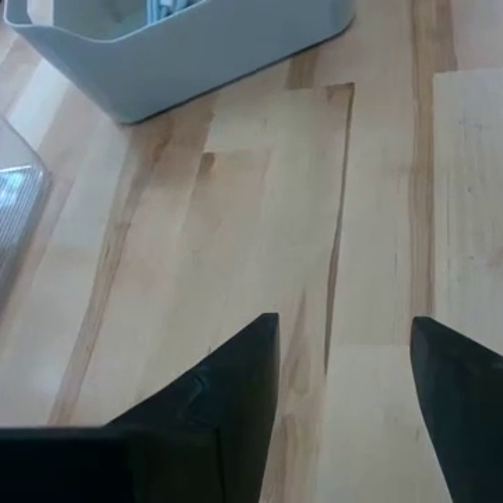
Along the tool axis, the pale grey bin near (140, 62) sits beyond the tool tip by 181 millimeters.
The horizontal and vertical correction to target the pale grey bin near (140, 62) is 104 millimeters left and 72 millimeters up.
